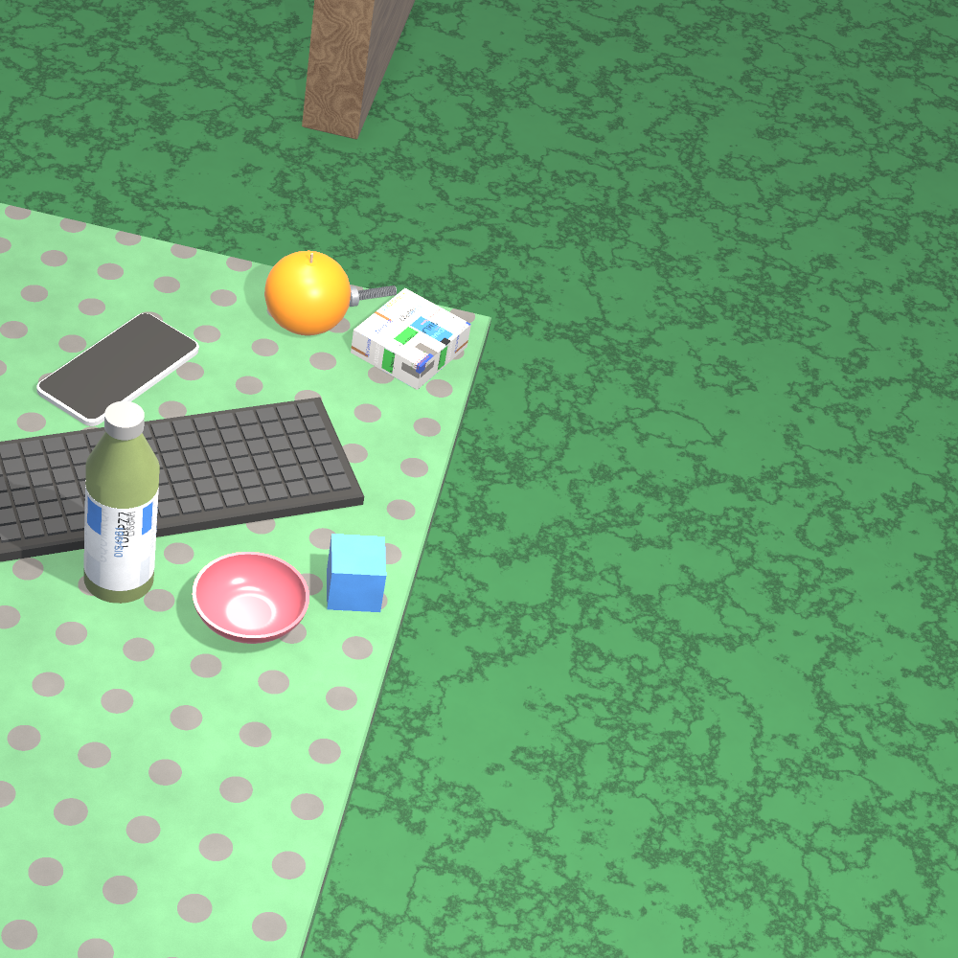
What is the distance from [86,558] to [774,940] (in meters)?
1.147

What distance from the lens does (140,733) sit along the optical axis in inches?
64.83

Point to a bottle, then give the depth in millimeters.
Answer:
(121, 509), 1663 millimeters

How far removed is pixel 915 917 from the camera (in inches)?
101.47

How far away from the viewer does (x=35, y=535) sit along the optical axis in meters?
1.756

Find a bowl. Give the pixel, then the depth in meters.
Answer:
(250, 597), 1.758 meters

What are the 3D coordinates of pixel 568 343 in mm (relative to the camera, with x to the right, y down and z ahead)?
(137, -207, 3259)

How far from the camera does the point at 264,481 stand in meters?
1.838

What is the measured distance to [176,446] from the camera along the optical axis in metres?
1.853

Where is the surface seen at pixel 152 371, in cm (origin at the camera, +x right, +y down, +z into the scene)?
(-29.5, -9.7, 193.1)

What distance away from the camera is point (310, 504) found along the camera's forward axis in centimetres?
183.3

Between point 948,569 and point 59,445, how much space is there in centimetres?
157.5

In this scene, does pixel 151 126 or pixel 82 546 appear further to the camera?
pixel 151 126

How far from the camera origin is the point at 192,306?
2016 millimetres

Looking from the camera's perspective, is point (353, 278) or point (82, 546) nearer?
point (82, 546)

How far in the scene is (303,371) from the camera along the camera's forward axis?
6.471 feet

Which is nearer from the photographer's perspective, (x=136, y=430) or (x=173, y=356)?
(x=136, y=430)

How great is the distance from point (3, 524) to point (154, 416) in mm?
198

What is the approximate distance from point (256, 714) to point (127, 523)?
0.591 feet
